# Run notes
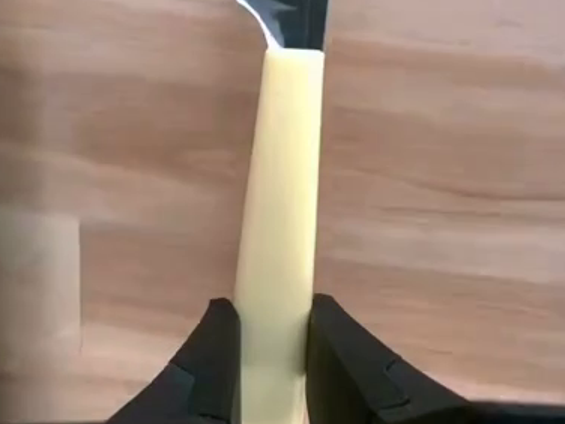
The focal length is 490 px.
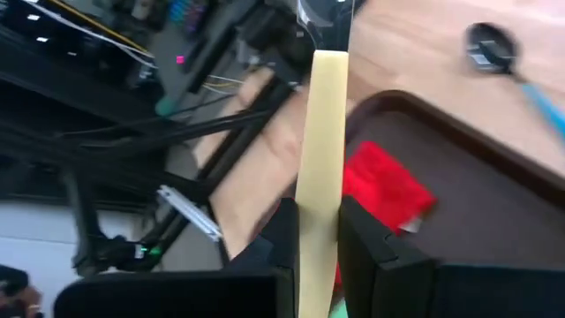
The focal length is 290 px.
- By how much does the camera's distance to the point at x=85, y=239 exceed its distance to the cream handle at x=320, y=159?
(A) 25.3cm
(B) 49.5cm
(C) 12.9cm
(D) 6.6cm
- B
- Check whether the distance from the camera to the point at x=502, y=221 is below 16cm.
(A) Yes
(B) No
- B
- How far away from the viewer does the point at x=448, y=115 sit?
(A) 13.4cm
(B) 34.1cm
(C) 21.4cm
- B
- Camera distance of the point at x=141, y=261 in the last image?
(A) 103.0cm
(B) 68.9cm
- B
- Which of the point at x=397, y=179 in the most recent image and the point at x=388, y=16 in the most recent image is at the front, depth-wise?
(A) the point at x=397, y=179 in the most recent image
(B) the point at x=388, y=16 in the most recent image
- A
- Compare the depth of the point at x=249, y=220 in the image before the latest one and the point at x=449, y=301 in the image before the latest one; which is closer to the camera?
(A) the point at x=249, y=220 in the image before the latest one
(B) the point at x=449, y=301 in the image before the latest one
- A
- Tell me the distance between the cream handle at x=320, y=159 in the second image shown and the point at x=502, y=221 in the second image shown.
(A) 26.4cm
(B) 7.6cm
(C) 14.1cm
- A
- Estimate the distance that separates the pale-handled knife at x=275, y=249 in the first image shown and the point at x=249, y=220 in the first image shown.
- 0.8cm
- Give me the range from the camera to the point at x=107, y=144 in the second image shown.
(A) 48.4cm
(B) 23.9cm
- A
